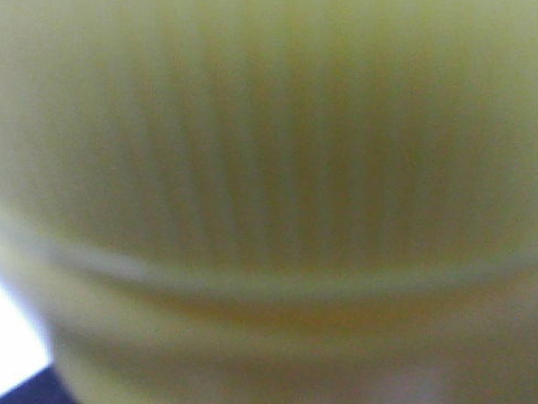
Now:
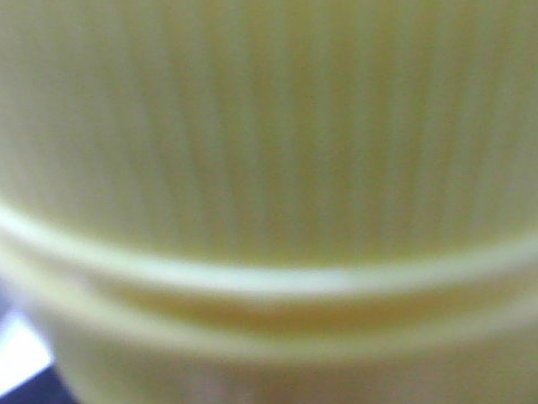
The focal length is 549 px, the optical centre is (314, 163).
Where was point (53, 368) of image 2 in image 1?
on the gripper
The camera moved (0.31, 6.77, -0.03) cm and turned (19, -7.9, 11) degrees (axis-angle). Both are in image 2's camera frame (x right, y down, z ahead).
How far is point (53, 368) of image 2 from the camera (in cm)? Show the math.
Match in image 1: it moves with the camera, so can't triangulate
Estimated depth ≈ 7.2 cm
